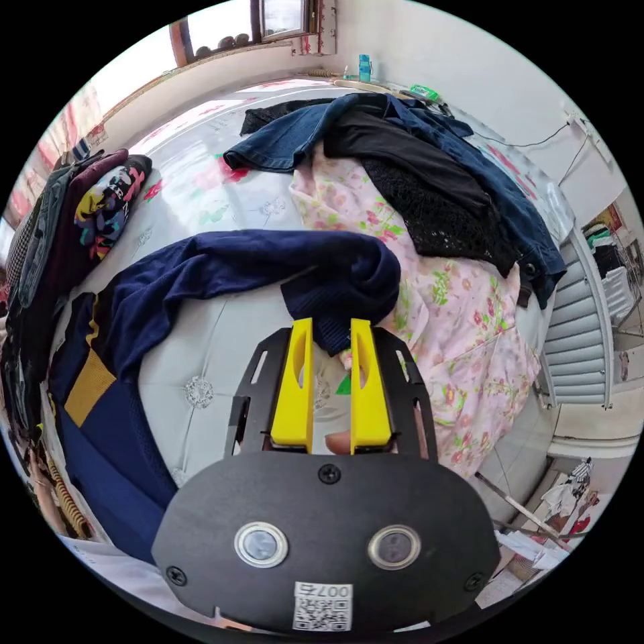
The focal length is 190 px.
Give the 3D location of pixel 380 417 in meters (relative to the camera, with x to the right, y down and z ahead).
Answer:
(0.023, 0.034, 0.065)

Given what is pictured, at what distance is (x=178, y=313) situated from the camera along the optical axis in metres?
0.226

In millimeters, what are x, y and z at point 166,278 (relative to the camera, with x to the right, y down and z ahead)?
(-213, -68, 205)

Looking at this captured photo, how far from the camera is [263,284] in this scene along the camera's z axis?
228 mm

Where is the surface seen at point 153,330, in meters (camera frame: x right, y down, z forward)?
(-0.240, 0.003, 0.209)

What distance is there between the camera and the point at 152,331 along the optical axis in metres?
0.208

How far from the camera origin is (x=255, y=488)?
0.131 feet

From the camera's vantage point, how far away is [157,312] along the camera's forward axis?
0.211 m

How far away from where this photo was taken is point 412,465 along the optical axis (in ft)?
0.143

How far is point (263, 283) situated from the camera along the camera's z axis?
0.228m

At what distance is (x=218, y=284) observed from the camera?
0.737 feet

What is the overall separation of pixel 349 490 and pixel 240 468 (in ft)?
0.106

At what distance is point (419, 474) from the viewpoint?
4.1 cm
